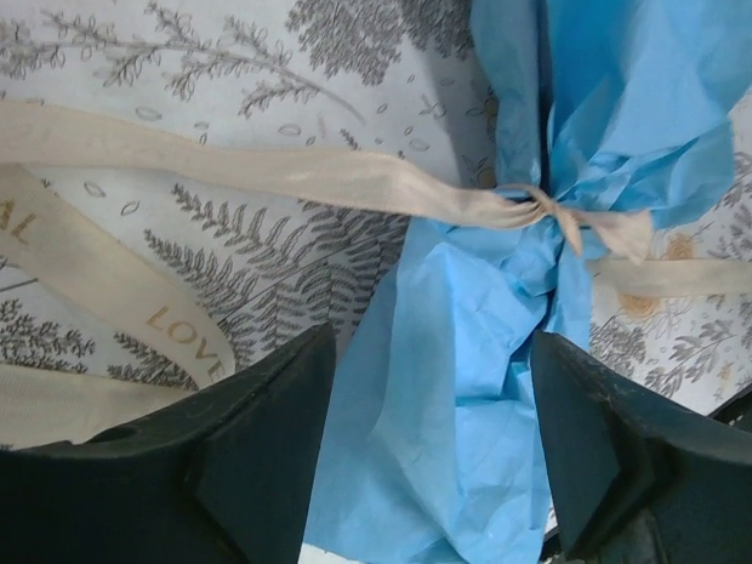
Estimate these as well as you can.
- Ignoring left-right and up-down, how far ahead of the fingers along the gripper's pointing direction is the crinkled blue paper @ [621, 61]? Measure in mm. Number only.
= 103
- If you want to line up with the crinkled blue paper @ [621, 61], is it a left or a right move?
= right
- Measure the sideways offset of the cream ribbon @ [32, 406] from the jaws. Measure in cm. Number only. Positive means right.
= -13.4
